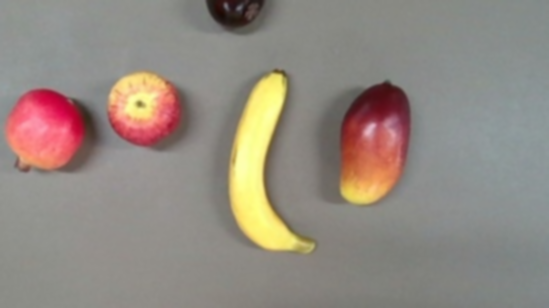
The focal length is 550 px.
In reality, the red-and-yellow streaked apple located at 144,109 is 2.8 in wide.
